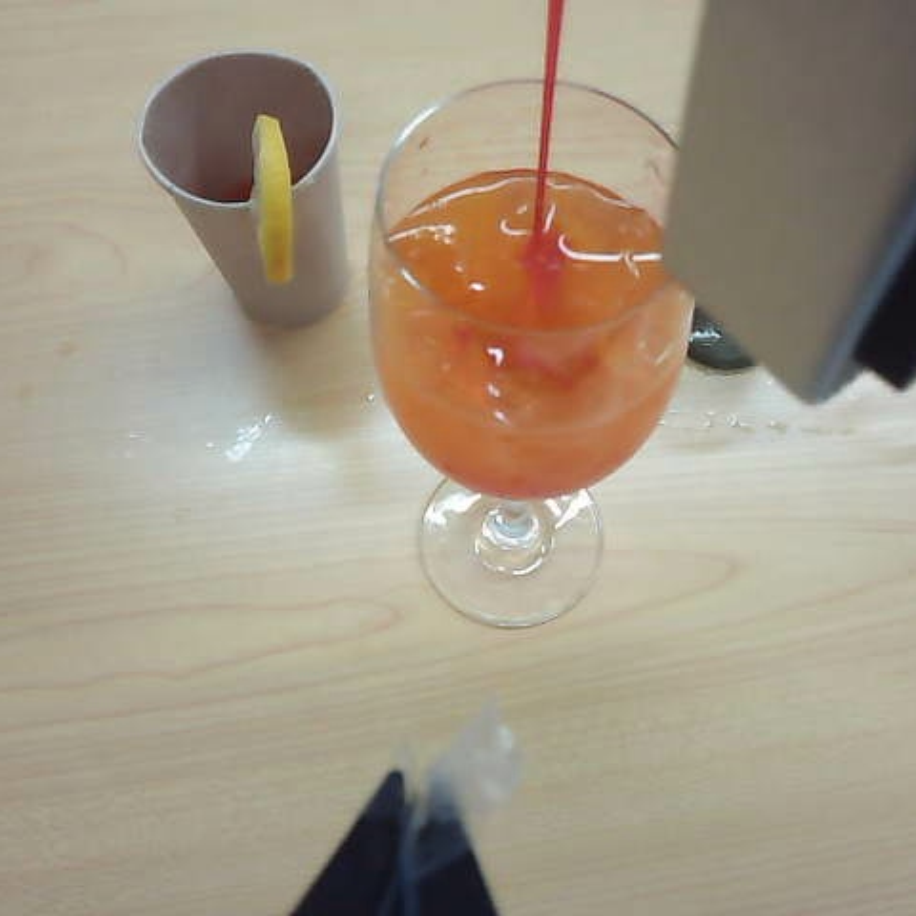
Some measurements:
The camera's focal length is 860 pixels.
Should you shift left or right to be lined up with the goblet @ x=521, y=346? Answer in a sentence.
In the photo, the goblet @ x=521, y=346 is found to the right of the gripper.
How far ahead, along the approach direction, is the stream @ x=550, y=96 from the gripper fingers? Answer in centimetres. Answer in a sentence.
The stream @ x=550, y=96 lies ahead of the gripper tips, along the gripper axis, by 13.7 centimetres.
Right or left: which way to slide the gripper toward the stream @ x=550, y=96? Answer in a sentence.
To grasp the stream @ x=550, y=96, the jaws have to slide right.
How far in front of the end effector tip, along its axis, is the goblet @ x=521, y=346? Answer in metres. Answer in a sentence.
Measured along the approach axis, the fingertips are short of the goblet @ x=521, y=346 by 0.095 metres.
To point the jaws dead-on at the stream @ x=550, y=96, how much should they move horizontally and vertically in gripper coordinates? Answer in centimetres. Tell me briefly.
Go 1.9 centimetres to the right and 5.7 centimetres up.
